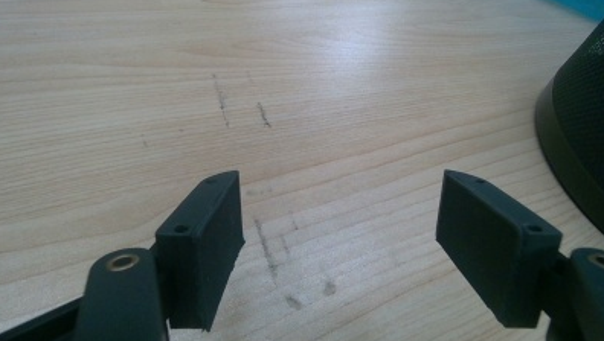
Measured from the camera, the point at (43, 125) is 164 millimetres away.
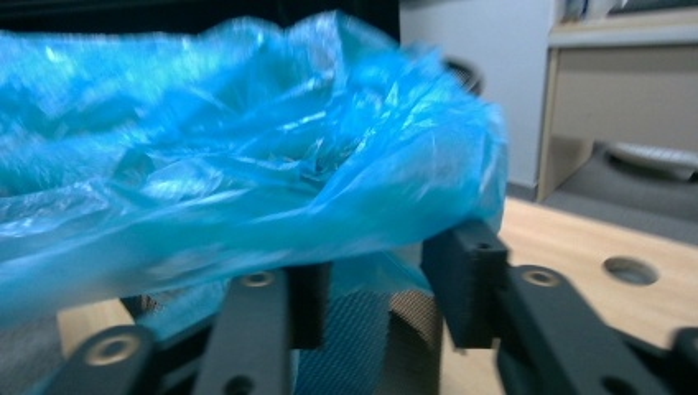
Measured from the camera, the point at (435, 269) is 90 millimetres away.
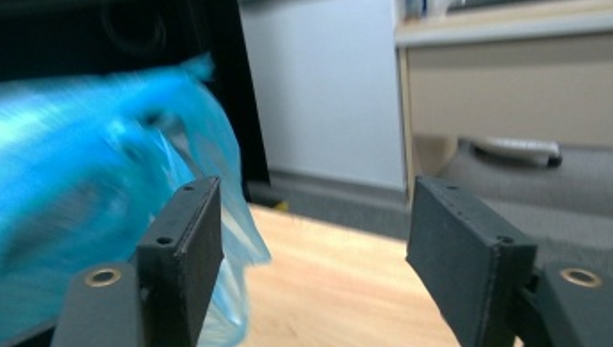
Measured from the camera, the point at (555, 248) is 1299 millimetres away.
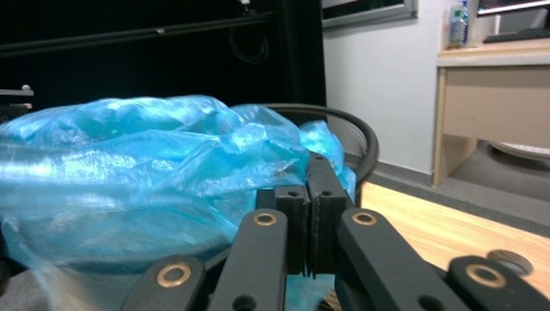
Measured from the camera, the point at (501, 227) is 451 millimetres away.
